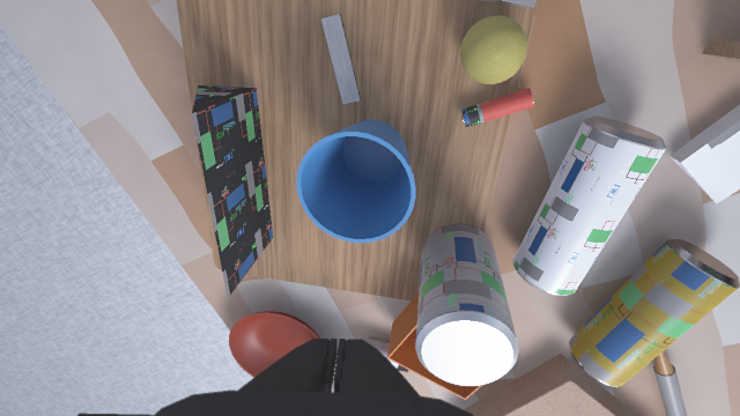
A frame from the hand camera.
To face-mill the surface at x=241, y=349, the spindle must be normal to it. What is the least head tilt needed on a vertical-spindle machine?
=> Roughly 53 degrees
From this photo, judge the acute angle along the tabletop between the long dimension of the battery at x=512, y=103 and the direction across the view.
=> Roughly 20 degrees
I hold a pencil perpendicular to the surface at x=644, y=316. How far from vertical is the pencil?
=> Roughly 42 degrees
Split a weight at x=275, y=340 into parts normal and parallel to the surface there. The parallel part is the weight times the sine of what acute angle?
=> Roughly 0 degrees
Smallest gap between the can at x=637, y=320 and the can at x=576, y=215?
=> Roughly 4 centimeters
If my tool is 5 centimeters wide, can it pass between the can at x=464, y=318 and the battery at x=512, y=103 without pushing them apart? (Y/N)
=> Y
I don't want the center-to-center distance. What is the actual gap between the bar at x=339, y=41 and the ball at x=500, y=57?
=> Roughly 8 centimeters
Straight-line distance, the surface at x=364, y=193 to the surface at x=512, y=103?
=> Roughly 13 centimeters
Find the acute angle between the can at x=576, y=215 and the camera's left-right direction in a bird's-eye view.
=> Roughly 77 degrees
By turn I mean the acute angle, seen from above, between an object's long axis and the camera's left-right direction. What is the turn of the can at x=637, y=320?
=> Roughly 67 degrees
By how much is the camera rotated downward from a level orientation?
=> Roughly 62 degrees
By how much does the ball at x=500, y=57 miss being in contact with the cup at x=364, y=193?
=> Roughly 6 centimeters
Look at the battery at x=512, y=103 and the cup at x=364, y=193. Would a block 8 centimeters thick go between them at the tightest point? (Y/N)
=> N
